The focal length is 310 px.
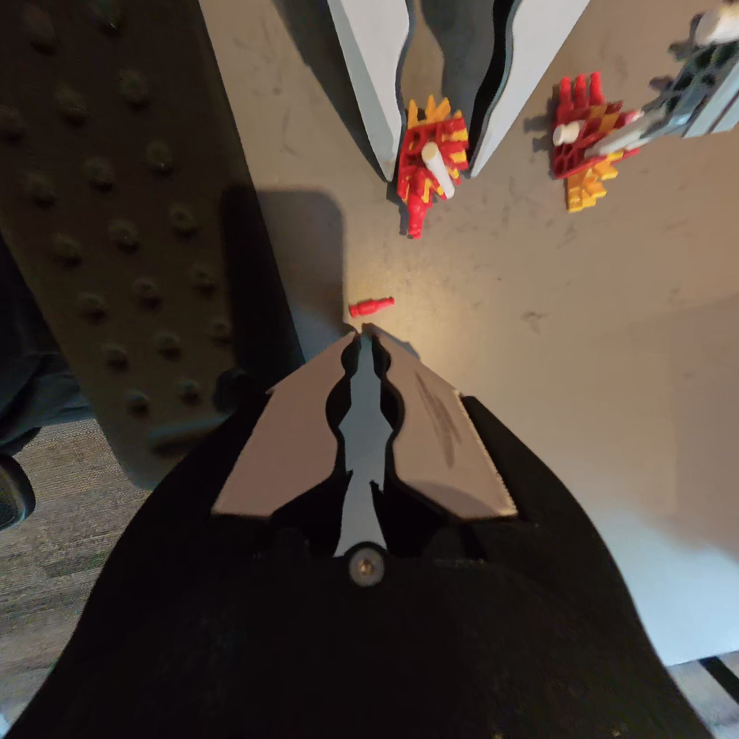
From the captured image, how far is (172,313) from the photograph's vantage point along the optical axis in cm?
12.9

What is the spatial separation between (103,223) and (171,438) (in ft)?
0.301

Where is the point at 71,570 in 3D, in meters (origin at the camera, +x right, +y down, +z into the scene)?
(-0.971, 0.655, 1.010)

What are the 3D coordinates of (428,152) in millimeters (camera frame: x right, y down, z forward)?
(21, -77, 110)

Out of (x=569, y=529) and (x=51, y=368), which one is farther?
(x=51, y=368)

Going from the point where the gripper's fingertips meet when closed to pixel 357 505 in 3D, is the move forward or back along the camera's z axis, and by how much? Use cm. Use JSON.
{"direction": "forward", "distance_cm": 2.6}

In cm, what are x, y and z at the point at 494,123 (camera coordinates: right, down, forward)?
(4.5, -8.8, 11.1)

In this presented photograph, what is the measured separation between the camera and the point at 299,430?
8.3 cm

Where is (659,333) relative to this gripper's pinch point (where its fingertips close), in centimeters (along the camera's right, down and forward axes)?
(15.1, -0.4, 1.0)

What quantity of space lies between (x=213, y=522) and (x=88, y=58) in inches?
6.19

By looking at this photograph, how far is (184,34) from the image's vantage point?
10.8 centimetres

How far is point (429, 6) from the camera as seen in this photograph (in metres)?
0.124

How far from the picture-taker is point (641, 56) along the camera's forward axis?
0.131 meters

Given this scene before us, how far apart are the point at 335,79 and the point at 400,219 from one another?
0.196ft

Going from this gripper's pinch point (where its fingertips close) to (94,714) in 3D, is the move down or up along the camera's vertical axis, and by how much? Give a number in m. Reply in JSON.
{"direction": "down", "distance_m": 0.056}

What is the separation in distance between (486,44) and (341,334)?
0.135 meters

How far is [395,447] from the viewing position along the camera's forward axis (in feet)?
0.255

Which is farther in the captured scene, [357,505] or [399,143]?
[357,505]

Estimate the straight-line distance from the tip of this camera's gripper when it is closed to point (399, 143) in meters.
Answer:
0.079

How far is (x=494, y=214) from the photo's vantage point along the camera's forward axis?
144mm

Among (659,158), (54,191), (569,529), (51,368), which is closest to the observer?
(569,529)

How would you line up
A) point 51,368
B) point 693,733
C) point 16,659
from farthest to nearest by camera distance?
point 16,659, point 51,368, point 693,733

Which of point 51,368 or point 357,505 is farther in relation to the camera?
point 51,368

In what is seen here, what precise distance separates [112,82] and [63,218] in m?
0.051

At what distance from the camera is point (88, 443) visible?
907mm

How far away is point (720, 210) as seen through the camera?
0.148 meters

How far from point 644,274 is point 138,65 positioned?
0.229 m
